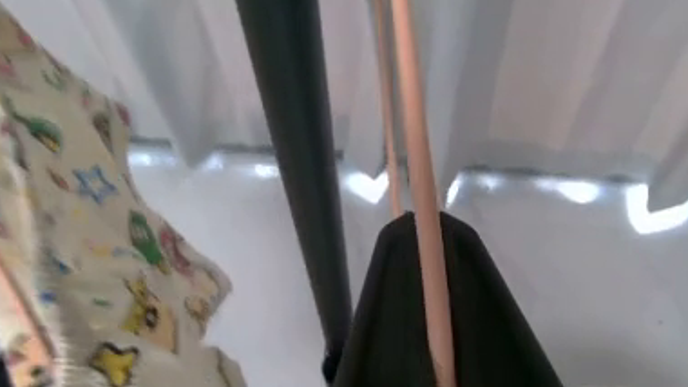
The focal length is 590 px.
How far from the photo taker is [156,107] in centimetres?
122.7

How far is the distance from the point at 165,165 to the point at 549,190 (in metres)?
0.880

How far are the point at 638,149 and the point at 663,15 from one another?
35.4 centimetres

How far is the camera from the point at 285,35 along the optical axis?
15.7 cm

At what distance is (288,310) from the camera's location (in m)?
1.205

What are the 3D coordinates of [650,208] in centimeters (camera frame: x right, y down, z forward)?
(68.3, 3.4, 126.6)

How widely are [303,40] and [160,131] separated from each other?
1.292 metres

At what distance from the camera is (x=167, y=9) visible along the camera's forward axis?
3.639 ft

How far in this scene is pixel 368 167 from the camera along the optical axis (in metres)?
1.314

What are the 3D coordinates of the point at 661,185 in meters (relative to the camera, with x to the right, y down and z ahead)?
(0.691, -0.018, 1.240)

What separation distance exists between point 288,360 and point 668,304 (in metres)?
0.789

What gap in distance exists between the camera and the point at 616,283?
1190 millimetres

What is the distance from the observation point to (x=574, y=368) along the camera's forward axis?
110.1 cm

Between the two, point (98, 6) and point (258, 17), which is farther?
point (98, 6)

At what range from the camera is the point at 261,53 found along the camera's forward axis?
0.538 ft

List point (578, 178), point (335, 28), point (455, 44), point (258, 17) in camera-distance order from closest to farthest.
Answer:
point (258, 17) < point (455, 44) < point (335, 28) < point (578, 178)

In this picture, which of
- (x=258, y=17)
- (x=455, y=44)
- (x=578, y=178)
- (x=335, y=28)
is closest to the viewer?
(x=258, y=17)

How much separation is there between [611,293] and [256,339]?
73.9 centimetres

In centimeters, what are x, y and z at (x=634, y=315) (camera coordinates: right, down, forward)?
(59.5, 25.0, 114.9)

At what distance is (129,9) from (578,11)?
30.19 inches

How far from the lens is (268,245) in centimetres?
128.5

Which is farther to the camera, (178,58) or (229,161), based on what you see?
(229,161)

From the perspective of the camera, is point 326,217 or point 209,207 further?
point 209,207
